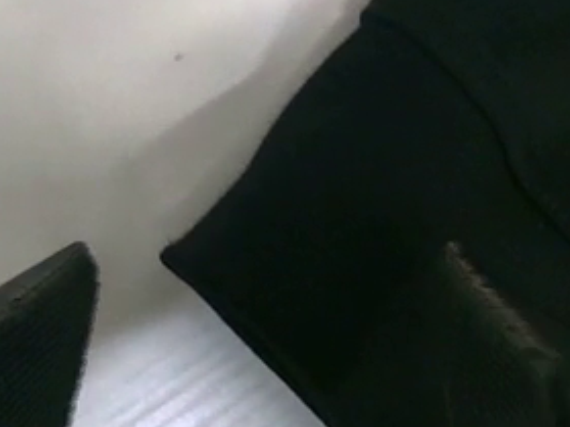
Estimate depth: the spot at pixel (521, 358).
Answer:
9.2 centimeters or so.
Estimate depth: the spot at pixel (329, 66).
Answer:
16.3 centimeters or so.
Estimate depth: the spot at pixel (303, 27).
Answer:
16.3 centimeters or so.
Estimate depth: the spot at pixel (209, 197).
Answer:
16.2 centimeters or so.
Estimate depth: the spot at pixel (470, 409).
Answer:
11.8 centimeters or so.
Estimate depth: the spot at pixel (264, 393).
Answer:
17.5 centimeters or so.
